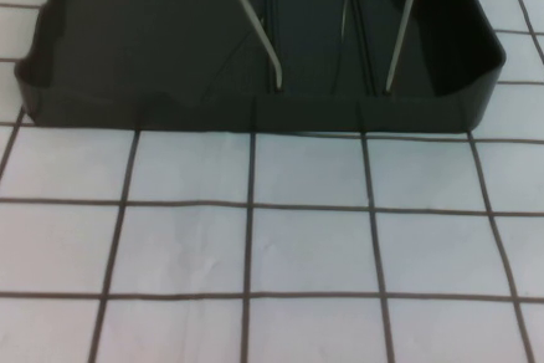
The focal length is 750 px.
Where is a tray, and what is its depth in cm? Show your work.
Location: (148, 32)
Edges: (37, 19), (487, 19)
Size in the image = 487 − 37 = 450 px
Actual size ≈ 21.8 cm
Distance = focal length × actual size / size in the image = 750 × 21.8 / 450 = 36.3 cm
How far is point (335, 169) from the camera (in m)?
0.330
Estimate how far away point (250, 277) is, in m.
0.286
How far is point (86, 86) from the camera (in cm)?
35.1
